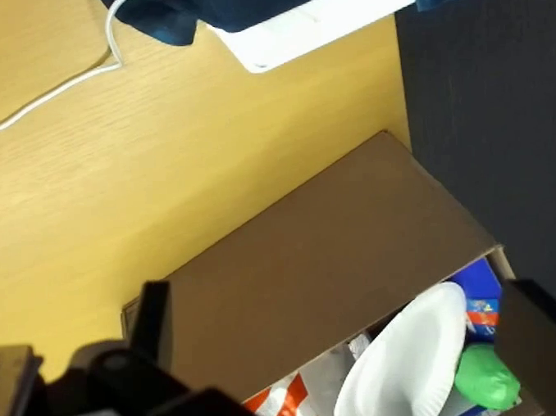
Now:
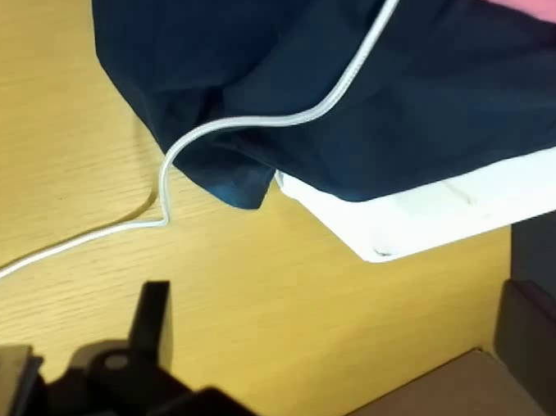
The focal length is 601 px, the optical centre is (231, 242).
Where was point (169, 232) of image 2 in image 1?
[127, 72]
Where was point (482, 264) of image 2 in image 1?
[381, 63]
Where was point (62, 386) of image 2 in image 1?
on the gripper
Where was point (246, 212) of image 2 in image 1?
[183, 48]
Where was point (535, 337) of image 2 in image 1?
on the gripper
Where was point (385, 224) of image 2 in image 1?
[261, 44]
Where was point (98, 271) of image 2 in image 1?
[82, 108]
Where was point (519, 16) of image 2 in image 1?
out of view
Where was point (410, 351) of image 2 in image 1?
[329, 141]
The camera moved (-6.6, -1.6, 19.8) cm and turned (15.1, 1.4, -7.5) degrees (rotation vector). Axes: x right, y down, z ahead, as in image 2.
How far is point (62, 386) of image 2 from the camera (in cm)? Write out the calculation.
Match in image 1: it moves with the camera, so can't triangulate
Estimated depth ≈ 11.5 cm
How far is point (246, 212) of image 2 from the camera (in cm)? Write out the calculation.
Match in image 1: (183, 48)
Lens distortion: small
Without the rotation = (183, 48) rotated by (-15.1, -1.4, 7.5) degrees = (185, 207)
Shift in x = 185 - 246 = -61 px
Pixels from centre = 185 - 231 = -46 px
Depth = (focal length * move right - pixels from centre * move ahead) / shift = (601 * (-6.6) - (-46) * 19.8) / (-61) = (-3966.6 - (-910.8)) / (-61) = -3055.8 / (-61) = 50.1 cm
